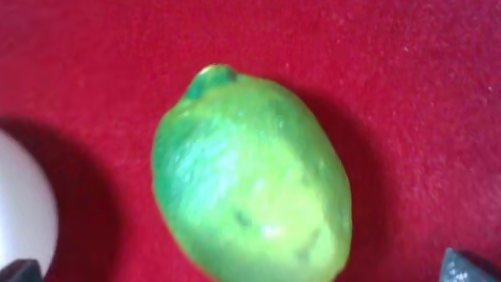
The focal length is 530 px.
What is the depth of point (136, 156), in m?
0.220
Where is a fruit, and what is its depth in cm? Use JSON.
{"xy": [252, 185], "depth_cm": 15.5}
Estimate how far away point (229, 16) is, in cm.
20.7
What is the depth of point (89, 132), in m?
0.220
